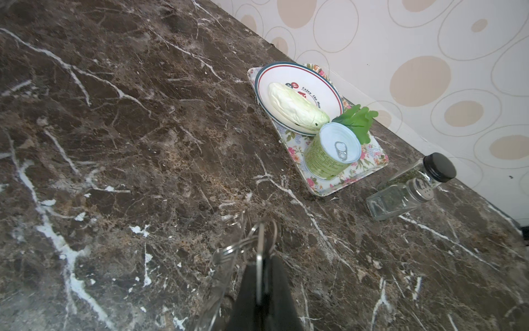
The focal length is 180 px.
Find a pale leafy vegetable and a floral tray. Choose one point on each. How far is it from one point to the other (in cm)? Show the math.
Pale leafy vegetable: pixel (294, 111), depth ≈ 33.8 cm
Floral tray: pixel (341, 183), depth ≈ 33.6 cm
Offset across the image ≈ 15.1 cm
Depth offset = 33.8 - 33.6 = 0.2 cm
Straight-line distance = √(offset across the image² + depth offset²) = √(15.1² + 0.2²) = 15.1 cm
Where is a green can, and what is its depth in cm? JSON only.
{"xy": [332, 152], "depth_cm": 28.6}
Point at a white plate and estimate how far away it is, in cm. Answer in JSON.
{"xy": [286, 72], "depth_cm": 42.8}
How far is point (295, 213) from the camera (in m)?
0.29
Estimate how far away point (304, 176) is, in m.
0.33
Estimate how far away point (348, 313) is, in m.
0.25
